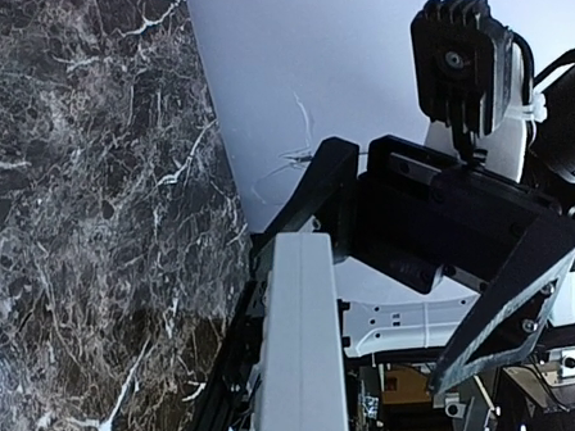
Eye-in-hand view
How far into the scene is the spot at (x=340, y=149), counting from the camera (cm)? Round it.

21

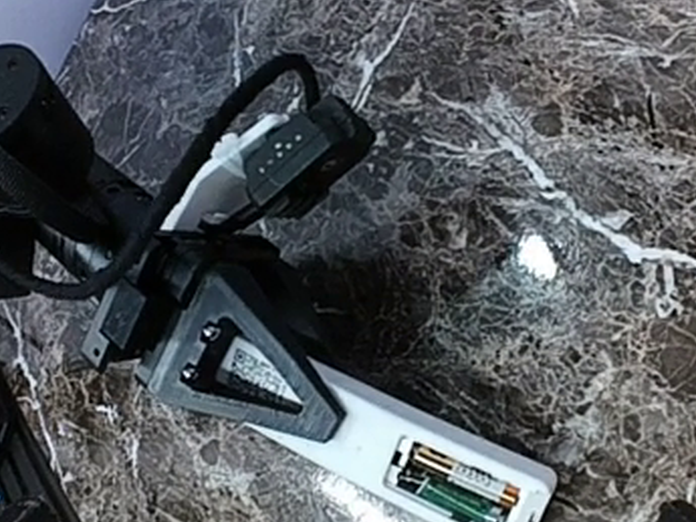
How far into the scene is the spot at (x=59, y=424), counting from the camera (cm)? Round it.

51

